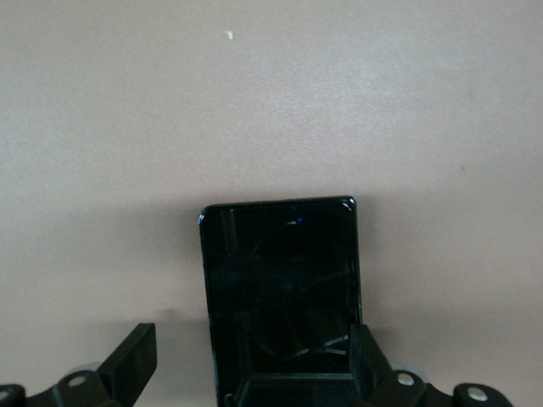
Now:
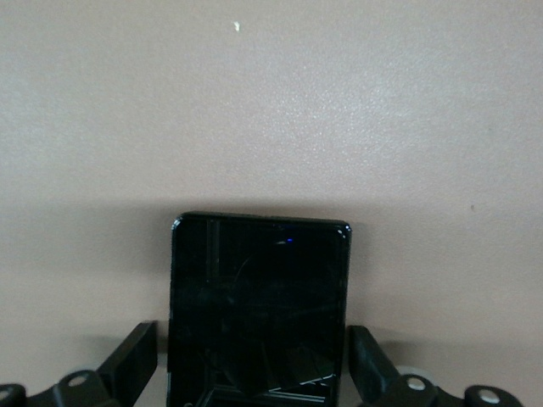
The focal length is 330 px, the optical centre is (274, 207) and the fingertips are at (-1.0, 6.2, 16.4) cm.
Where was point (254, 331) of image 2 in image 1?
[281, 301]
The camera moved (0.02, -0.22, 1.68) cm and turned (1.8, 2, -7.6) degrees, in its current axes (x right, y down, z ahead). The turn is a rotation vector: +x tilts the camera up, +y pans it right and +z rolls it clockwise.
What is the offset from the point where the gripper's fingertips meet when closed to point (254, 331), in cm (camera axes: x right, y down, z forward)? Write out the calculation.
In image 1: (281, 301)
Lens distortion: small
With the camera's turn undone = (281, 301) rotated by (-1.8, -2, 7.6) degrees = (256, 312)
Parallax in y = 312 - 331 = -19 px
Pixels from centre = 312 - 207 = 105 px
Depth = (focal length × move down - pixels from centre × move ahead) / parallax = (330 × (-0.22) - 105 × 1.68) / (-19) = (-72.6 - 176.4) / (-19) = -249 / (-19) = 13.1 cm
Right of the camera = (x - centre x) × depth / focal length = (254 - 274) × 13.1 / 330 = -0.8 cm
Down from the camera = (y - centre y) × depth / focal length = (331 - 207) × 13.1 / 330 = 4.9 cm
From the fingertips = (right, down, depth) - fingertips = (-0.8, 4.9, 13.1) - (-1.0, 6.2, 16.4) = (0.2, -1.3, -3.3) cm
Between the fingers? maybe
